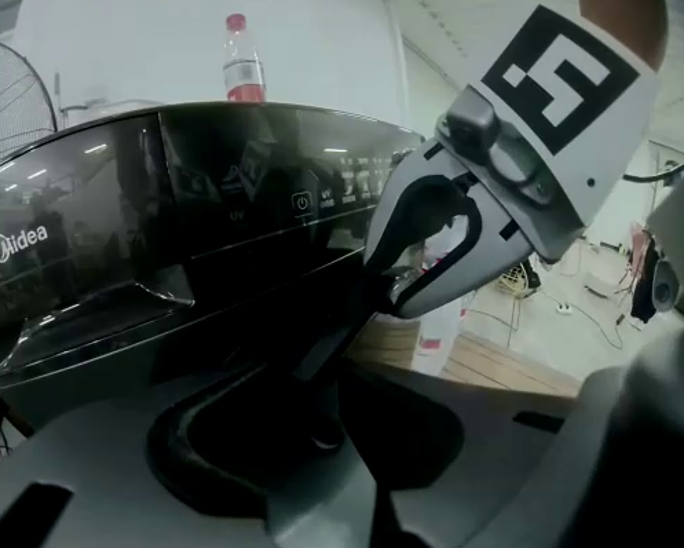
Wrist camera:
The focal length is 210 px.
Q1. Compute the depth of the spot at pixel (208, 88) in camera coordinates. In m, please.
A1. It's 0.54 metres away.

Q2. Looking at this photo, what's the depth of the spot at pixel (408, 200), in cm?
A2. It's 13 centimetres away.

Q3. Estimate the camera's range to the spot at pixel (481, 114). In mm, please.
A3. 67 millimetres from the camera.

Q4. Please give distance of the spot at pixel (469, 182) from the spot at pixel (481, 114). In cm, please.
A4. ~4 centimetres

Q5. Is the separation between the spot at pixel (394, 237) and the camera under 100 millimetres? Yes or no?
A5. No.

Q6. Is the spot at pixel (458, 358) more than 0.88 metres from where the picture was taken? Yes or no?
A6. Yes.

